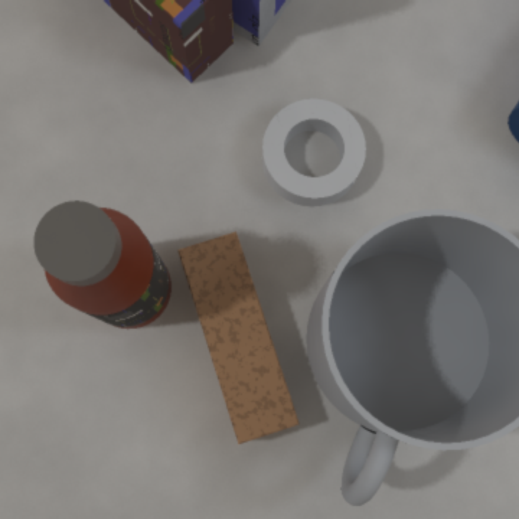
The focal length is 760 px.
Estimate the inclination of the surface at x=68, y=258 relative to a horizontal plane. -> Approximately 0°.
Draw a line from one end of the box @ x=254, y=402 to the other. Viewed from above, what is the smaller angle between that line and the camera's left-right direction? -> Approximately 72°.
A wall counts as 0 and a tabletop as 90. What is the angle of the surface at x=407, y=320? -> Approximately 90°.
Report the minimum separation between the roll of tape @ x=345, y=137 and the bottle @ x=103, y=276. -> Approximately 7.2 centimetres.
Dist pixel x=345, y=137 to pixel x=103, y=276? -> Approximately 17.3 centimetres.
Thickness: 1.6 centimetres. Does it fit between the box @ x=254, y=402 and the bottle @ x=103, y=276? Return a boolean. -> False
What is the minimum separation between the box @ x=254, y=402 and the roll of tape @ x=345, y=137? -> Approximately 3.4 centimetres.
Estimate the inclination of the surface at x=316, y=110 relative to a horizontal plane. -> Approximately 0°.
